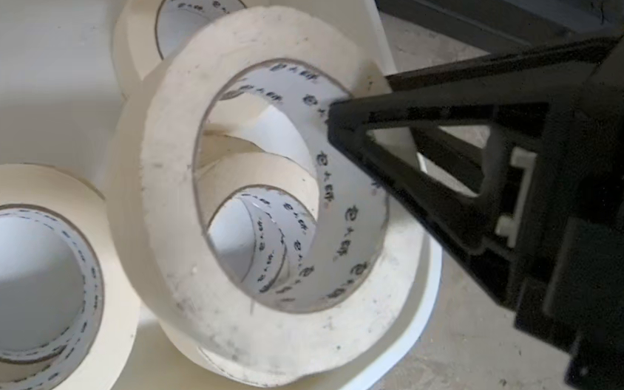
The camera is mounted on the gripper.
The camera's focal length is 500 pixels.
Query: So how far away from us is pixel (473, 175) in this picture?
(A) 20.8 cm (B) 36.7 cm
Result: A
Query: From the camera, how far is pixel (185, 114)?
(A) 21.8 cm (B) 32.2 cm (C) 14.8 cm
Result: C
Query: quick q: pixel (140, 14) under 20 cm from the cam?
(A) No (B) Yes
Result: A
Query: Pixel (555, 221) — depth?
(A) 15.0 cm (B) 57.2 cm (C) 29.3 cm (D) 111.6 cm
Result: A
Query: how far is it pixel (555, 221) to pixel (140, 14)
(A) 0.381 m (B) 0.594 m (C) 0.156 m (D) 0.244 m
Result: D
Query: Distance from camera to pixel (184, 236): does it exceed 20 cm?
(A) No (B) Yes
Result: A
